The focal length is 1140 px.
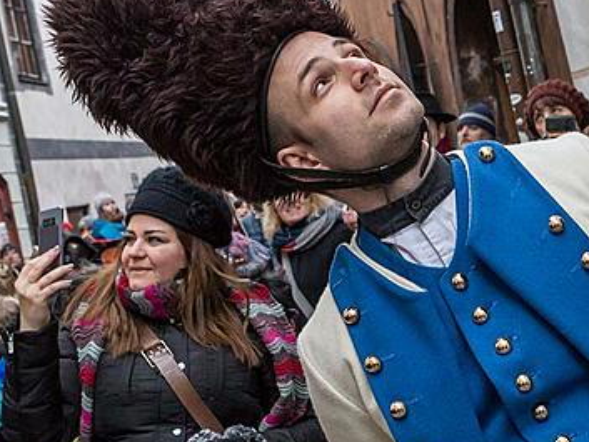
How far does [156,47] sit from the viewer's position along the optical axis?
1864 millimetres

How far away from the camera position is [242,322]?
3.16 metres

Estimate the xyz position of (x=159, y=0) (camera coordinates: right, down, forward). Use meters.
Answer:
(-0.21, -0.35, 1.88)

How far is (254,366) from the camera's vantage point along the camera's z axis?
10.2 ft

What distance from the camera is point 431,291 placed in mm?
1711

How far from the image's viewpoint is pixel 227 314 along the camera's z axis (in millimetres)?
3163

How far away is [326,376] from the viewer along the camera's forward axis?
179 centimetres

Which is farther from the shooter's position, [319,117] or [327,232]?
[327,232]

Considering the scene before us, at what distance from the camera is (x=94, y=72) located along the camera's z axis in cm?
194

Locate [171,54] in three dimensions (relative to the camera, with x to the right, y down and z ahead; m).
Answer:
(-0.19, -0.26, 1.84)

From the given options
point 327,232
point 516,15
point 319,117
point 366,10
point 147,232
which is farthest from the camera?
point 366,10

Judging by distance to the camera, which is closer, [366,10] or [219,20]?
[219,20]

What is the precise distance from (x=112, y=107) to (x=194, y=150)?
0.17 meters

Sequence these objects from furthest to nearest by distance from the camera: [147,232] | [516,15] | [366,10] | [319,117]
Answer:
[366,10], [516,15], [147,232], [319,117]

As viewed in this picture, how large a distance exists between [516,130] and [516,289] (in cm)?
740

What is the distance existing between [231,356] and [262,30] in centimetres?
143

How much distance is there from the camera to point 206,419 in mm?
3010

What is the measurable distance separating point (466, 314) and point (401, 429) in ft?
0.64

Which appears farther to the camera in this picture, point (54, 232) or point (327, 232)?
point (327, 232)

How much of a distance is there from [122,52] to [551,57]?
16.6ft

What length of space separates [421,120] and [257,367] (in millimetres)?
1469

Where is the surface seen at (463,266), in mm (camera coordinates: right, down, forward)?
(252, 68, 1700)

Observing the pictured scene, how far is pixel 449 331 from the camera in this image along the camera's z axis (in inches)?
66.7
